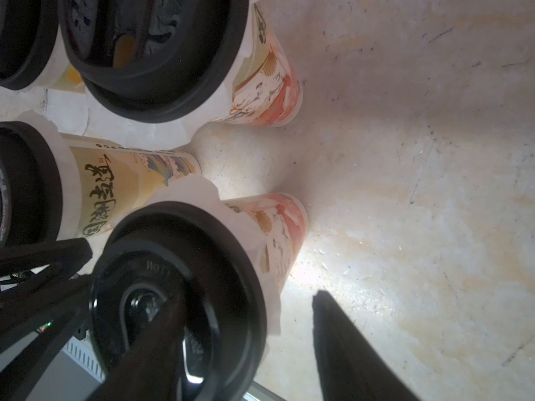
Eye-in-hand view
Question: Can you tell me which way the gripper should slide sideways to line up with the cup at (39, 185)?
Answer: left

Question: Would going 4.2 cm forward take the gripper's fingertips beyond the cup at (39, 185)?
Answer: no

